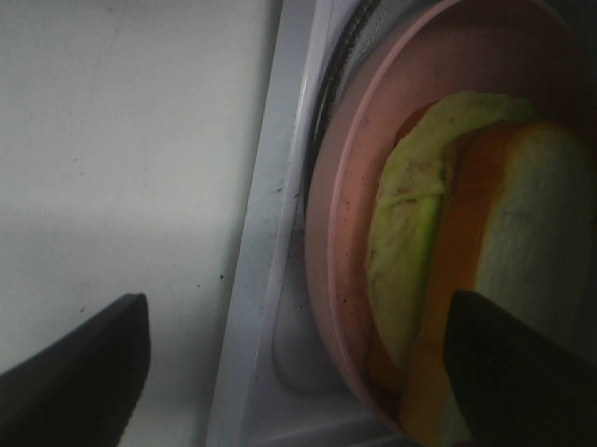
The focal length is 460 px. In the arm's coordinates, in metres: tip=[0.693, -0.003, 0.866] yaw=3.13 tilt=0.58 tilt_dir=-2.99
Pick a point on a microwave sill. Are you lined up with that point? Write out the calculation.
Microwave sill: pixel (266, 279)
Where the gripper would land: (155, 215)
Error right in the picture ≈ 0.029 m
Error up in the picture ≈ -0.021 m
Picture right, in the arm's axes = (cos(yaw), sin(yaw)) = (cos(3.13), sin(3.13)) = (-1.000, 0.012)
Picture up, in the arm's axes = (-sin(yaw), cos(yaw)) = (-0.012, -1.000)
Move = error right × picture right + error up × picture up = 0.029 × (-1.000, 0.012) + (-0.021) × (-0.012, -1.000) = (-0.029, 0.021) m
Goal = tip + move = (0.693, -0.003) + (-0.029, 0.021) = (0.664, 0.018) m
Distance to move = √((-0.029)² + 0.021²) = 0.036 m
Lined up (within 0.02 m)? 0.036 ≥ 0.02, so no
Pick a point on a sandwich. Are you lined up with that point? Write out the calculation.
Sandwich: pixel (485, 270)
Where the gripper would land: (155, 215)
Error right in the picture ≈ 0.094 m
Error up in the picture ≈ -0.010 m
Picture right, in the arm's axes = (cos(yaw), sin(yaw)) = (cos(3.13), sin(3.13)) = (-1.000, 0.012)
Picture up, in the arm's axes = (-sin(yaw), cos(yaw)) = (-0.012, -1.000)
Move = error right × picture right + error up × picture up = 0.094 × (-1.000, 0.012) + (-0.010) × (-0.012, -1.000) = (-0.094, 0.011) m
Goal = tip + move = (0.693, -0.003) + (-0.094, 0.011) = (0.599, 0.008) m
Distance to move = √((-0.094)² + 0.011²) = 0.095 m
Lined up (within 0.02 m)? 0.095 ≥ 0.02, so no
